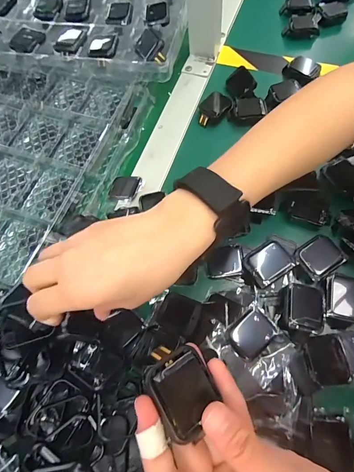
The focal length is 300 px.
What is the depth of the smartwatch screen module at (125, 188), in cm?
35.0
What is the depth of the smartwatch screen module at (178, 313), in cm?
28.1
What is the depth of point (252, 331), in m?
0.264
